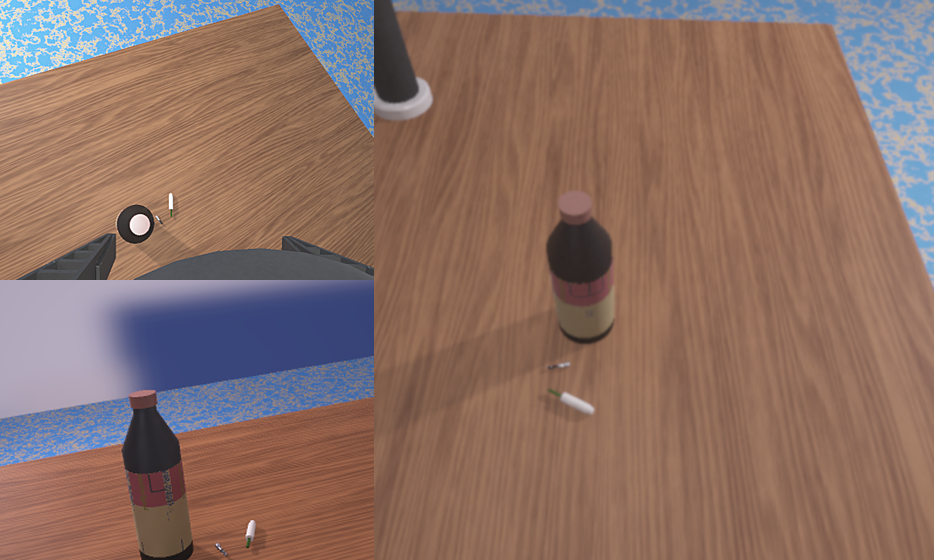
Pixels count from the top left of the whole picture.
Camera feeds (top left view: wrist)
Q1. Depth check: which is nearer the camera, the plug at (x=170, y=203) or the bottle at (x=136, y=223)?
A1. That's the bottle.

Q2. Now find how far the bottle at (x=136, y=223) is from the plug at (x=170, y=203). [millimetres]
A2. Straight line: 219 mm.

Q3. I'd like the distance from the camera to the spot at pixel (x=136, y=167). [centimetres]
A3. It's about 57.2 cm away.

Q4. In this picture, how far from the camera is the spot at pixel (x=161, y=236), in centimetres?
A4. It's 53.9 cm away.

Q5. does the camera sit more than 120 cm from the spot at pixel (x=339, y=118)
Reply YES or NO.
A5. NO

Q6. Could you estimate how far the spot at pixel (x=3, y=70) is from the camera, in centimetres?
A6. Close to 130.2 cm.

